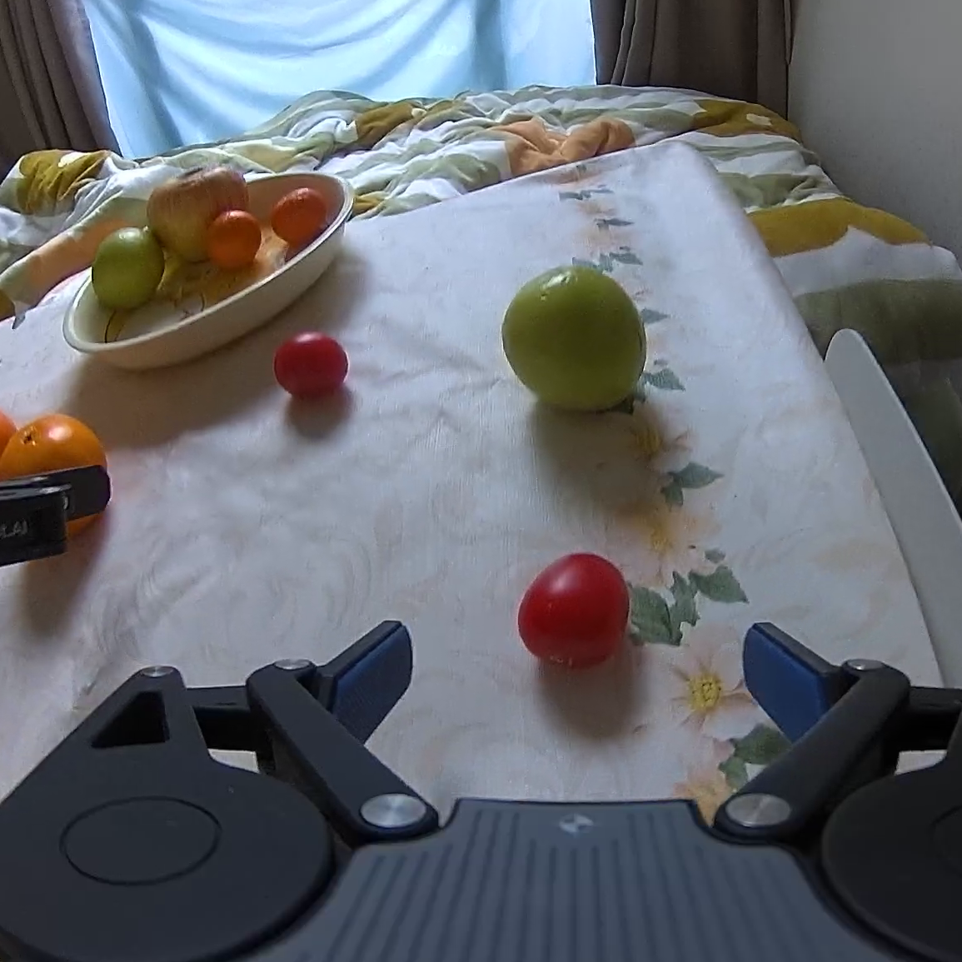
Q: Can you see whether the bowl at (x=191, y=296) or the green apple at (x=571, y=331) is farther from the camera? Tell me briefly.
A: It would be the bowl.
Q: Could you tell me the width of the green apple at (x=571, y=331), in inches? Tell me briefly.
A: Around 2.0 inches, I'd say.
Q: Quick one: depth of the orange fruit at (x=233, y=232), in inches? Tell me briefly.
A: That's 12.1 inches.
